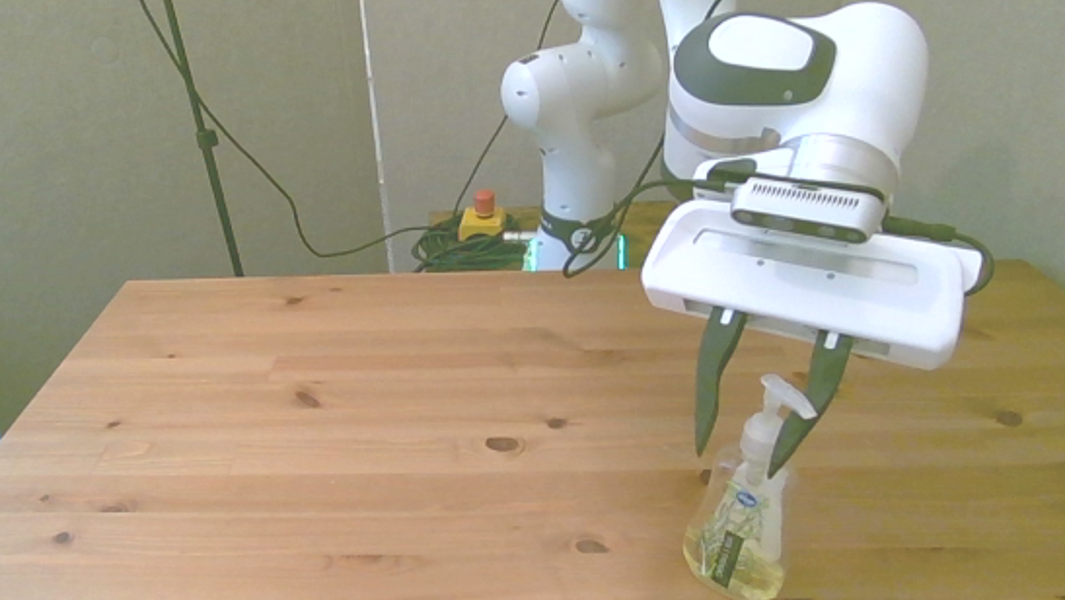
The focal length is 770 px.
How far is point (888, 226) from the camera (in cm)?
50.6
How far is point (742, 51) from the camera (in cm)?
53.0
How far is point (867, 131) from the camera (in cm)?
50.5
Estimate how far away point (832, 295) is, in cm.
48.7
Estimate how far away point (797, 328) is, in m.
0.517
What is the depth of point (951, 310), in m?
0.455
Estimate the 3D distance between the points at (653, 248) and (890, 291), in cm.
15.3
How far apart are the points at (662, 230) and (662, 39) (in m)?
0.243
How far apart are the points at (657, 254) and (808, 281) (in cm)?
10.2
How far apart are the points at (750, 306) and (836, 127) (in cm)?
13.3
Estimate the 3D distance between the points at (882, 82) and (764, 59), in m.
0.079
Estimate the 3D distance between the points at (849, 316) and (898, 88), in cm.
16.6
